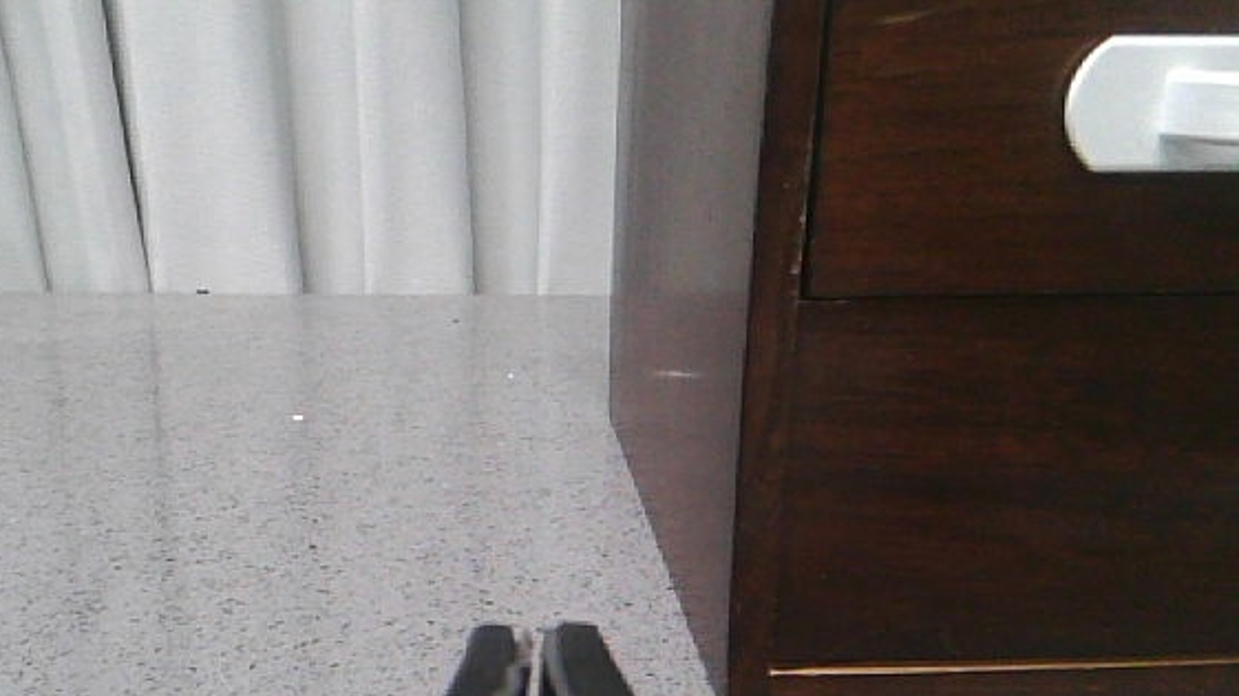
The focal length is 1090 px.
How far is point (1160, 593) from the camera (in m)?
0.29
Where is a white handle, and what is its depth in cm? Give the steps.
Pixel: (1151, 104)
Opposite edges: (1150, 36), (1150, 171)
Apparent size = 171 - 36 = 135 px
Real size ≈ 2.9 cm
Depth = focal length × real size / apparent size = 1090 × 2.9 / 135 = 23.4 cm
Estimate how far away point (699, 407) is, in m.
0.32
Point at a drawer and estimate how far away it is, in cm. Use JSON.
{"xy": [975, 129], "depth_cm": 25.0}
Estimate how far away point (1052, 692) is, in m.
0.30
